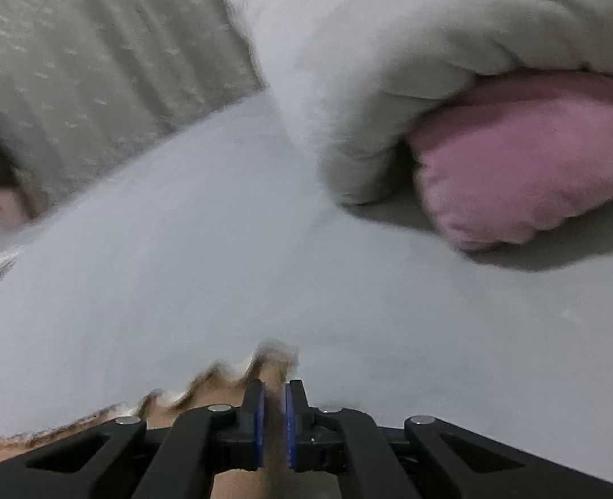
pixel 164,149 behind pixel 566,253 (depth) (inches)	34.6
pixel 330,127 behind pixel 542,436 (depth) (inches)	6.0
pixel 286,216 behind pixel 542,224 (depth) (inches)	7.7
